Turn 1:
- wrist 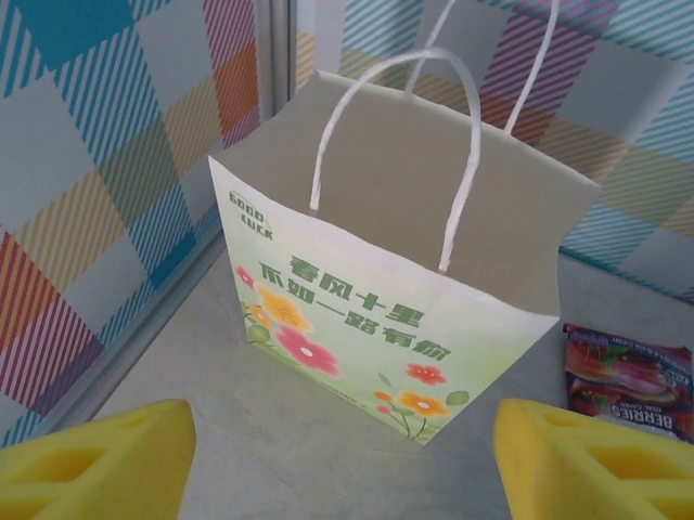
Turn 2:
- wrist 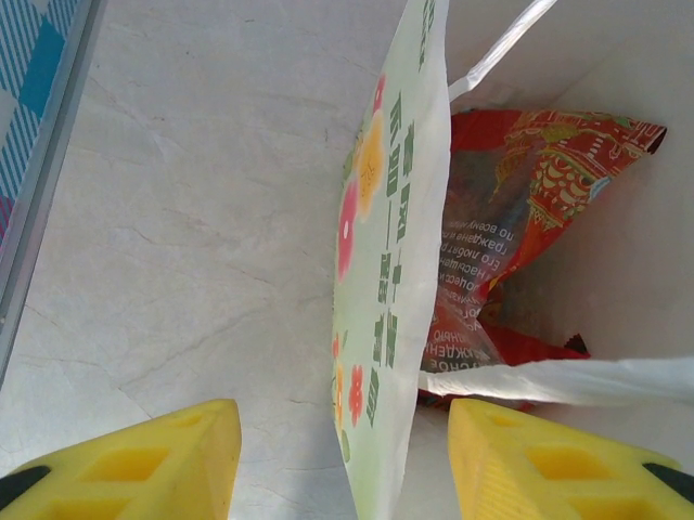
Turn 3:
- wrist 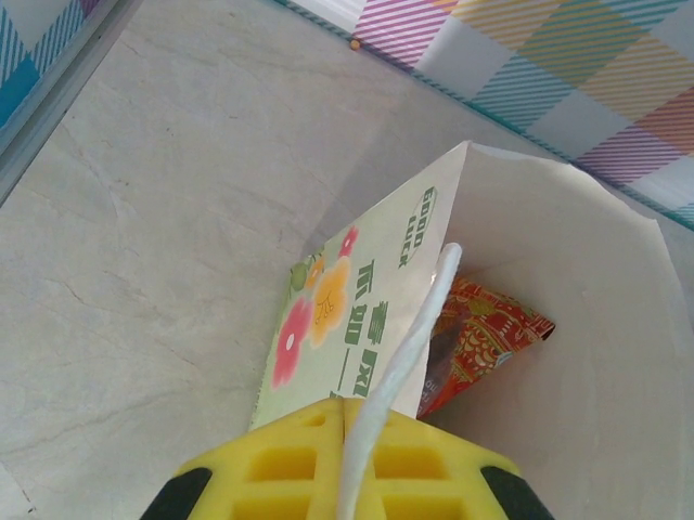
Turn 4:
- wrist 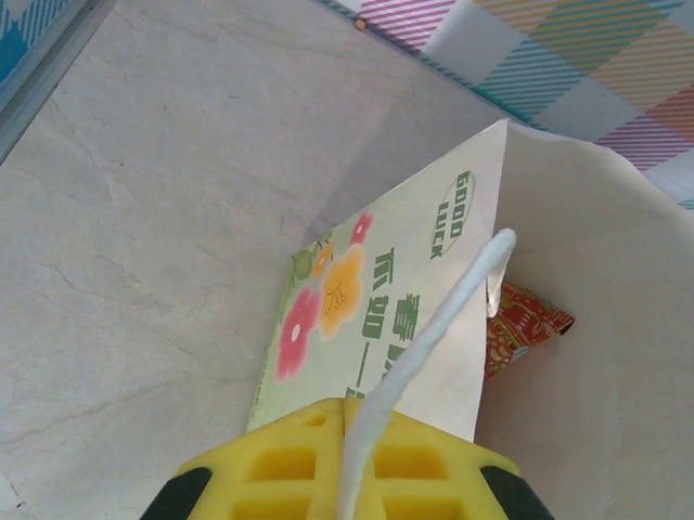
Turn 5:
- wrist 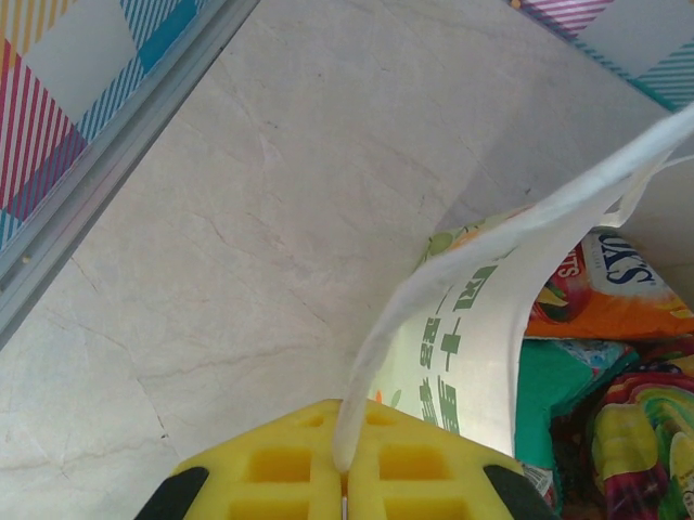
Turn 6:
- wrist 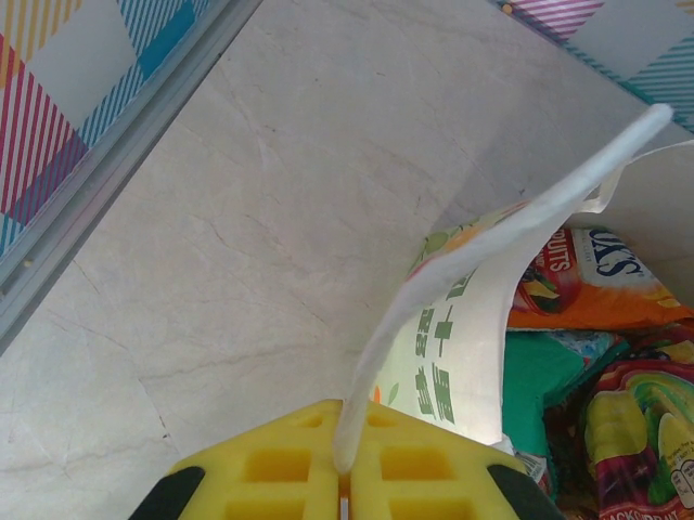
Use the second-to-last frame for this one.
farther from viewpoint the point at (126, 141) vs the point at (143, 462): The point at (126, 141)
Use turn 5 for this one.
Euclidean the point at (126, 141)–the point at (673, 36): 55.0 centimetres
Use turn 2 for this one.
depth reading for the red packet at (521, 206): 20.7 centimetres
